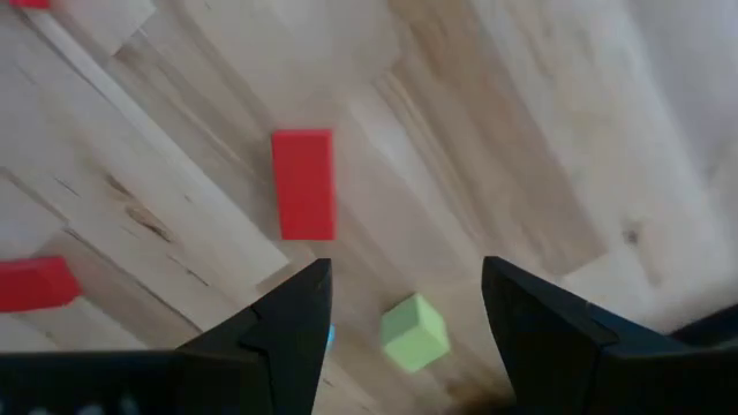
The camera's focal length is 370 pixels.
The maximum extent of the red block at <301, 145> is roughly 6.2 centimeters.
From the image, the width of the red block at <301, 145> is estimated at 3.1 centimeters.
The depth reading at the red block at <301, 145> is 19.3 centimeters.
